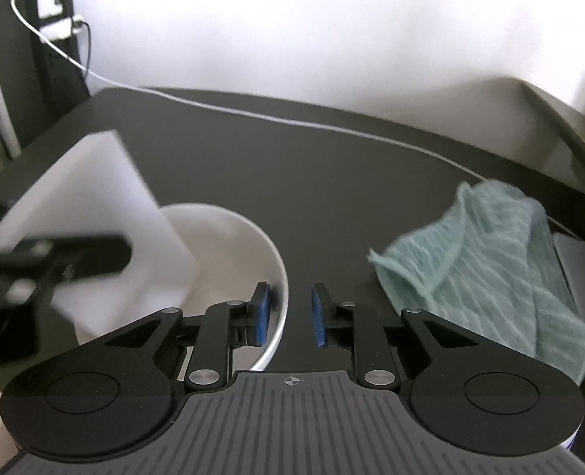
Report the depth value at pixel (264, 89). In m, please.
=> Approximately 0.410 m.
Check which of pixel (336, 1) and pixel (173, 344) is farther from the camera.
=> Pixel (336, 1).
What's the 3D distance pixel (173, 344) to pixel (104, 352) in m?
=> Approximately 0.021 m.
